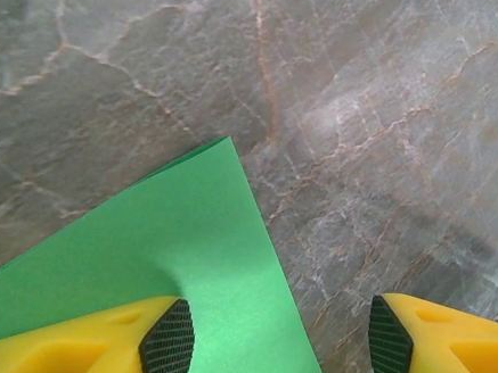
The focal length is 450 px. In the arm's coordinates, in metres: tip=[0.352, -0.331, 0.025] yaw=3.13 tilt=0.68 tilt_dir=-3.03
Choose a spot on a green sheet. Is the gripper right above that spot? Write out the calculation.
Green sheet: pixel (185, 233)
Going straight down, the gripper lands at: (247, 288)
Gap right in the picture ~ -0.013 m
Gap up in the picture ~ 0.020 m
Picture right, in the arm's axes = (cos(yaw), sin(yaw)) = (cos(3.13), sin(3.13)) = (-1.000, 0.012)
Picture up, in the arm's axes = (-sin(yaw), cos(yaw)) = (-0.012, -1.000)
Move = gap right * picture right + gap up * picture up = -0.013 * (-1.000, 0.012) + 0.020 * (-0.012, -1.000) = (0.013, -0.020) m
New position = tip + move = (0.352, -0.331) + (0.013, -0.020) = (0.365, -0.351) m
Length of the move = sqrt(0.013**2 + (-0.020)**2) = 0.024 m
Lined up (within 0.02 m)? 0.024 >= 0.02, so no
